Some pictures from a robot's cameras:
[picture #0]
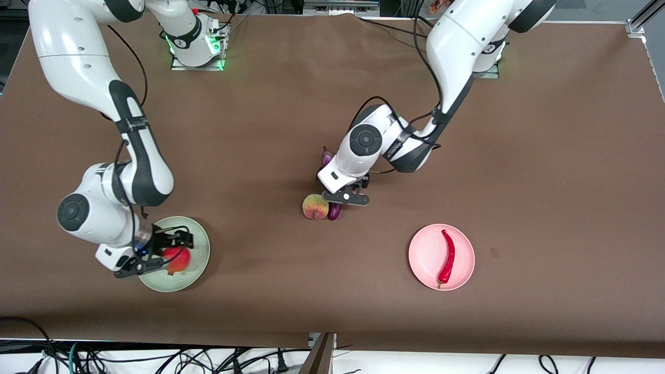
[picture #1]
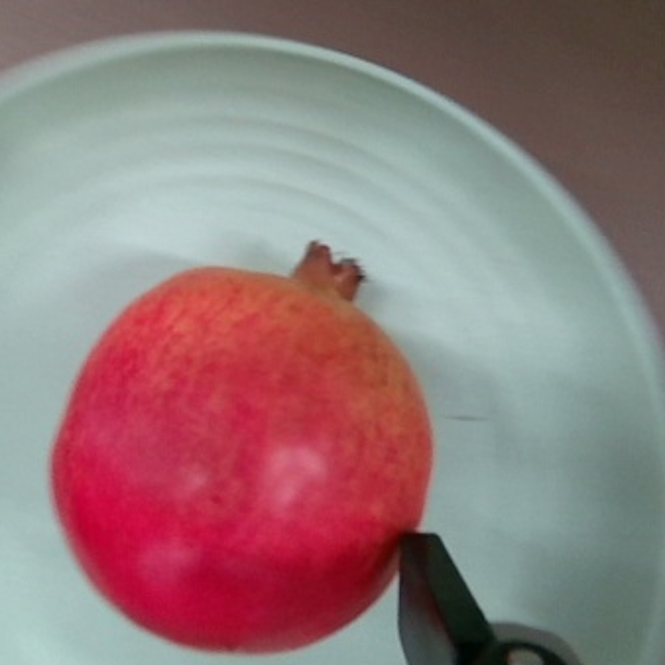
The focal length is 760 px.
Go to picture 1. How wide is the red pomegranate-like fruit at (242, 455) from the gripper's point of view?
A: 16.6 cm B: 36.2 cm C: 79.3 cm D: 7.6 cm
D
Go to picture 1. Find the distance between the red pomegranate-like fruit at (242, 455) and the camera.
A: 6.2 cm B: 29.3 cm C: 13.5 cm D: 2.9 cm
C
